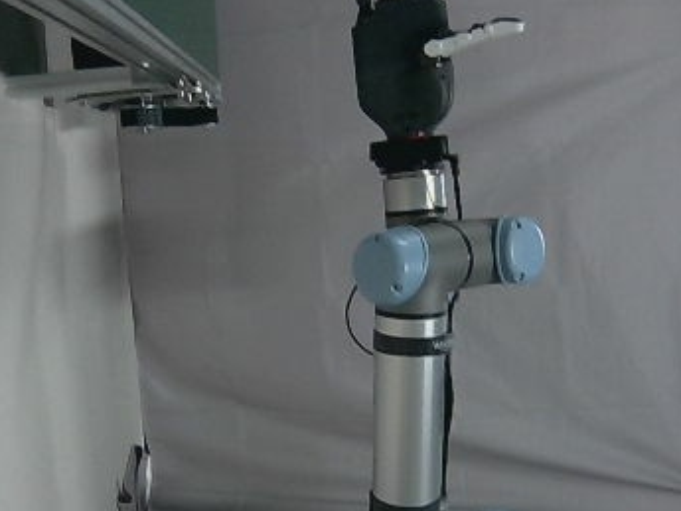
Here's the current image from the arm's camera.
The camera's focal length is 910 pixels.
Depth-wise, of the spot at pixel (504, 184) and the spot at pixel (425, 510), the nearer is the spot at pixel (425, 510).
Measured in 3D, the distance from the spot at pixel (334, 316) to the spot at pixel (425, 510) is 51 cm.
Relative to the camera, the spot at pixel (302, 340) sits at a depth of 143 cm.
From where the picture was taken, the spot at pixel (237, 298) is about 143 cm away.
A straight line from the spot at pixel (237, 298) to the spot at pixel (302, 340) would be 12 cm long.
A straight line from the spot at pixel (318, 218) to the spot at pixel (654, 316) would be 54 cm long.
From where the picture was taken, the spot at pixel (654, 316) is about 142 cm away.
